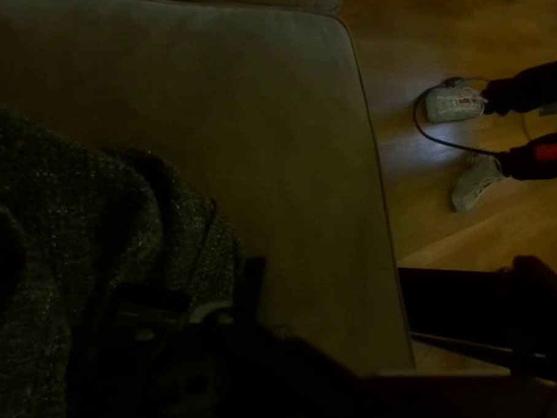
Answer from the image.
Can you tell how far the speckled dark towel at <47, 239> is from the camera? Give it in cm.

27.1 cm

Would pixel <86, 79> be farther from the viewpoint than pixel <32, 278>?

Yes

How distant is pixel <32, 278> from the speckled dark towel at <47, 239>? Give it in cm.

3.6 cm

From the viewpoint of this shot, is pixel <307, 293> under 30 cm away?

No

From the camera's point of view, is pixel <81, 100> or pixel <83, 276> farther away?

Pixel <81, 100>

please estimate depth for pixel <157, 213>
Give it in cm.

30.1 cm

